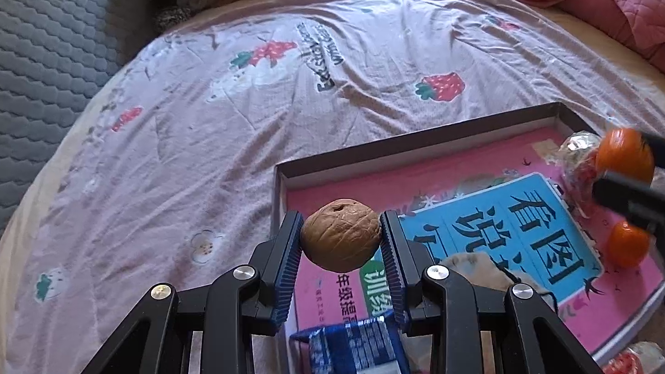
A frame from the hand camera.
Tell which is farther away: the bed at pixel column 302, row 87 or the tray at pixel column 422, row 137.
the bed
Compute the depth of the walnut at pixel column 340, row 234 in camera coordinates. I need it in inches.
4.0 in
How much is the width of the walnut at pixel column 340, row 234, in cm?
3.0 cm
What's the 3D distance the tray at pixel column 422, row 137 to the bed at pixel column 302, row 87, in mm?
183 mm
